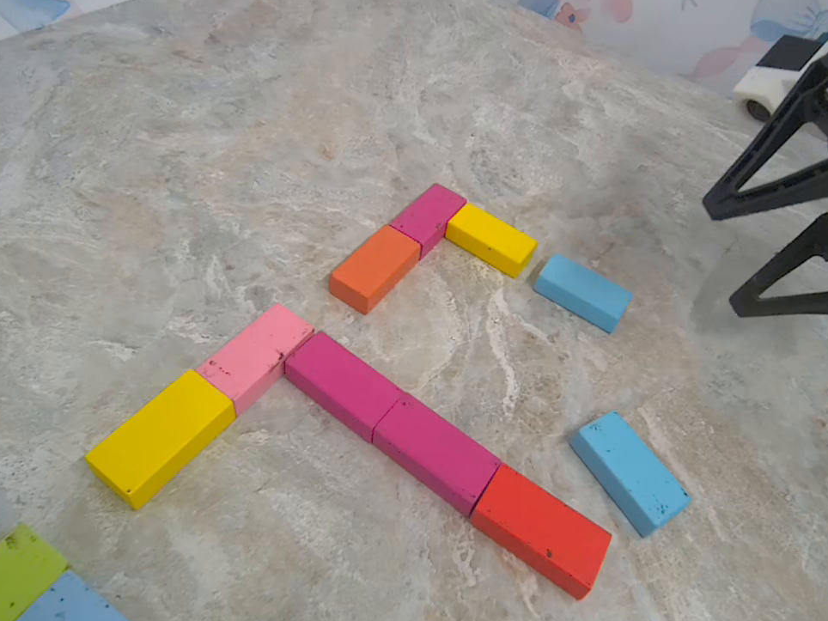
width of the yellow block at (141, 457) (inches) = 1.3
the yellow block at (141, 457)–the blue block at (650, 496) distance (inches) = 9.5
